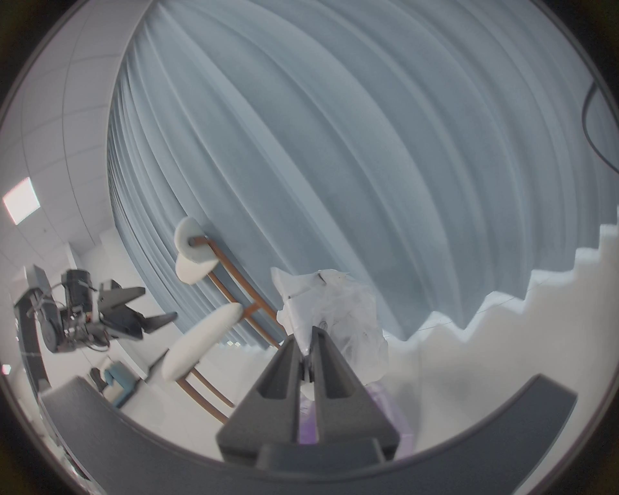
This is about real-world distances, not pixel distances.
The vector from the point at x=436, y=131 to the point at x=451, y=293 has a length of 40 centimeters.
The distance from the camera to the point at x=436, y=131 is 27 centimeters.
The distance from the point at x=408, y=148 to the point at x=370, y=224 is 20 centimeters.
